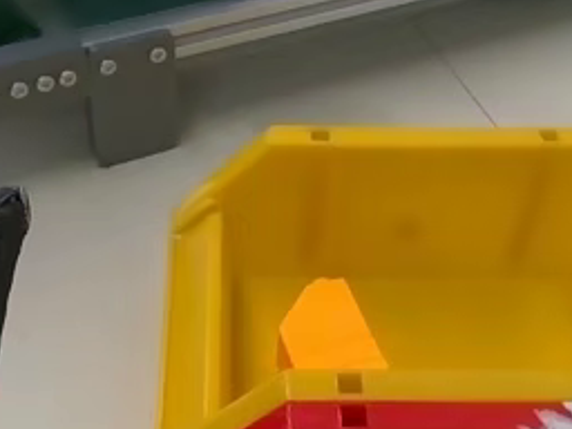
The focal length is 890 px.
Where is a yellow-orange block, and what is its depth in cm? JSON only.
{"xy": [325, 334], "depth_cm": 30.6}
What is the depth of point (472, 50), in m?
0.514
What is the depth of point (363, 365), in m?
0.296
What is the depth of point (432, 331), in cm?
34.7
